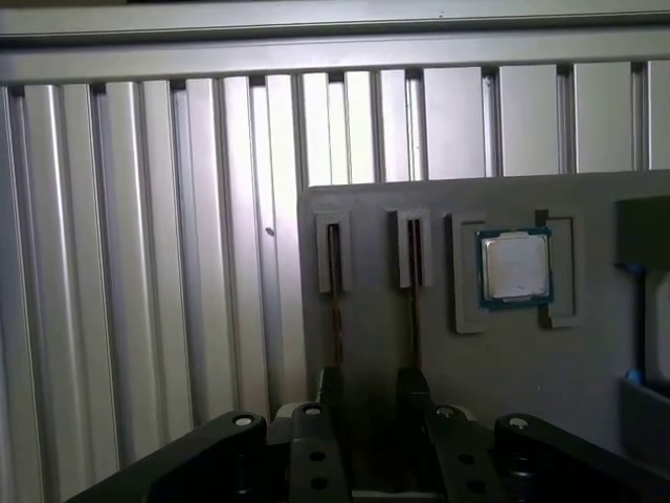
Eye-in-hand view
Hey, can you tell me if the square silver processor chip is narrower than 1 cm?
nope
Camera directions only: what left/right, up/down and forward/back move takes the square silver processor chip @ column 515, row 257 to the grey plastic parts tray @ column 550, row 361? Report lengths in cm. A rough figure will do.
right: 2 cm, down: 5 cm and forward: 1 cm
